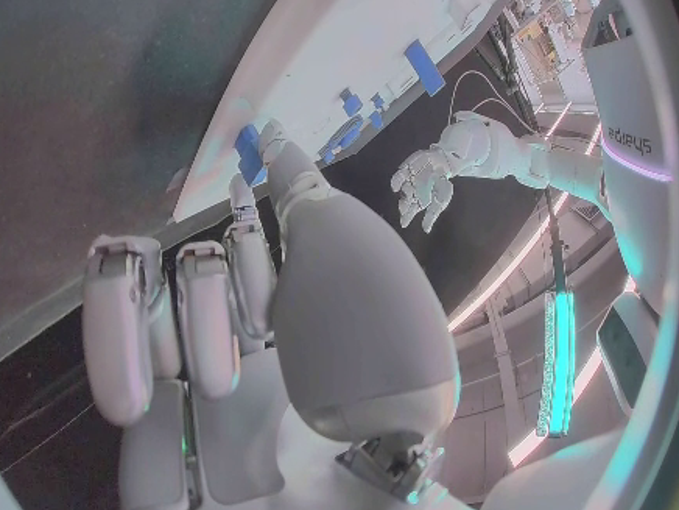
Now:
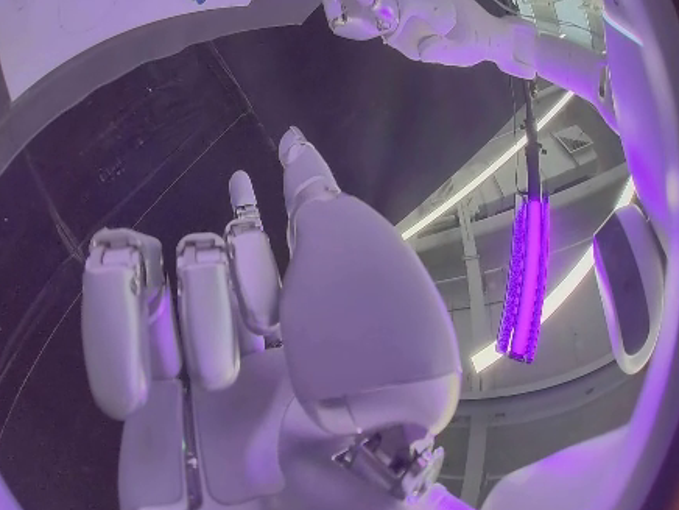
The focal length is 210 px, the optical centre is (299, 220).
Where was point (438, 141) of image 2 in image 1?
[470, 248]
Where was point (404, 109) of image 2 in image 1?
[440, 224]
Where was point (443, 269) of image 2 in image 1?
[475, 368]
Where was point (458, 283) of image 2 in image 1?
[491, 381]
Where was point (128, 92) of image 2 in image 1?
hidden
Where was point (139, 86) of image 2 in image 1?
hidden
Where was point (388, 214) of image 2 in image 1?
hidden
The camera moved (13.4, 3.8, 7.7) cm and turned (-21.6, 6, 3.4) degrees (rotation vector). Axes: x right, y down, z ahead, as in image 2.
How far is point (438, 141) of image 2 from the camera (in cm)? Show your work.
Match in image 1: (470, 248)
Lens distortion: too large to triangulate
Depth ≈ 102.4 cm
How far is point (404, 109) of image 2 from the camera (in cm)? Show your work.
Match in image 1: (440, 224)
Lens distortion: too large to triangulate
Depth ≈ 95.4 cm
